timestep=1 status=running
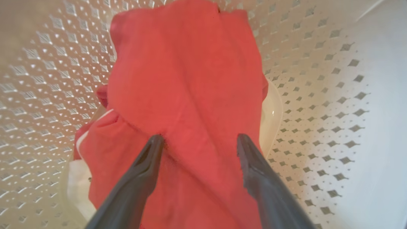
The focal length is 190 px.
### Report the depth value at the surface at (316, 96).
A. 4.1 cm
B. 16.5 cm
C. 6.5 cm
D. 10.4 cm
B.

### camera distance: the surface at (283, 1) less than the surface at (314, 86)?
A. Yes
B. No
A.

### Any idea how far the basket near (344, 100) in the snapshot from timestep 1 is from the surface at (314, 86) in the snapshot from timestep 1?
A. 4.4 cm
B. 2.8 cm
B.

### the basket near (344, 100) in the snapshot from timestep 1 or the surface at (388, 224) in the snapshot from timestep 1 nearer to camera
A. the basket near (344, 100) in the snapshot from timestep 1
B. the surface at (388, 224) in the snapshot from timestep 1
B.

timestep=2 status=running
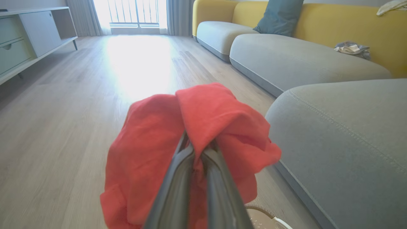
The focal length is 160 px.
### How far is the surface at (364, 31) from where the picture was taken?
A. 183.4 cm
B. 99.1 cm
B.

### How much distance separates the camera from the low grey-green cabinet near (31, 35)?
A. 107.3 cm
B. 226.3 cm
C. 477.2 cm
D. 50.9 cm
A.

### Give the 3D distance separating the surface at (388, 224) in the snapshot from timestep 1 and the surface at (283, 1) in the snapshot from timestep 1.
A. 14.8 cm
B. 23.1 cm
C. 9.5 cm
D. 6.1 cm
A.

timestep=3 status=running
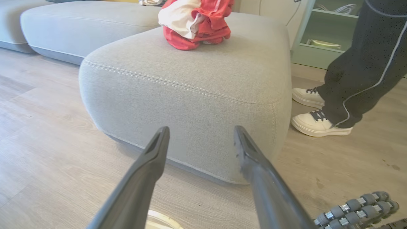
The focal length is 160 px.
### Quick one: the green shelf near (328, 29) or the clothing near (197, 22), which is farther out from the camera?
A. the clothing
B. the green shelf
B.

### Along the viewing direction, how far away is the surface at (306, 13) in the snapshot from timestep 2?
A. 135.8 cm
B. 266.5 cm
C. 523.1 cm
A.

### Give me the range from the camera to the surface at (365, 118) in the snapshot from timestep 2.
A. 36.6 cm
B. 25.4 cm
A.

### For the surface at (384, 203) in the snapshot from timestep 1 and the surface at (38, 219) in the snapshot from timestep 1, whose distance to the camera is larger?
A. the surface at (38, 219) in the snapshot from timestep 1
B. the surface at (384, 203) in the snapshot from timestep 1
A.

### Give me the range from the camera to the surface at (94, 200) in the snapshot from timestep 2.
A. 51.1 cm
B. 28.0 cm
A.

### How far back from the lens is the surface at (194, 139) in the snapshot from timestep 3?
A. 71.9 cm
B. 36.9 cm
B.

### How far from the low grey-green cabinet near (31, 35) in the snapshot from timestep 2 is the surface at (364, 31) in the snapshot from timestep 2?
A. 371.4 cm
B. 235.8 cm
B.

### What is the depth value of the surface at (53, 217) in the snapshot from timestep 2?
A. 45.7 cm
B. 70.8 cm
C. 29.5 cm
A.

